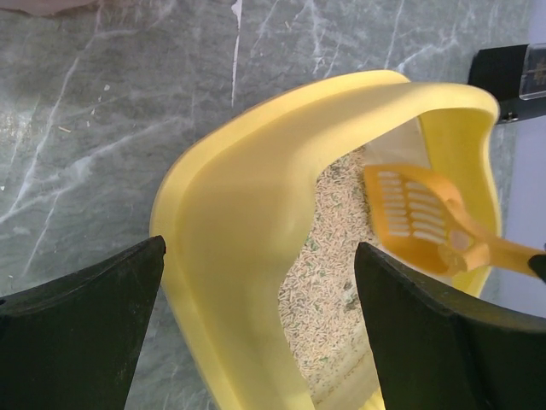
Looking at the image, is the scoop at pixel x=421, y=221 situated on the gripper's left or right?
right
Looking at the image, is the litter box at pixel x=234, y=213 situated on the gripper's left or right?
left
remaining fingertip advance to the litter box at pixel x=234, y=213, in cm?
1.9
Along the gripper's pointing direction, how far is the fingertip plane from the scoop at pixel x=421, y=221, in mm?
100
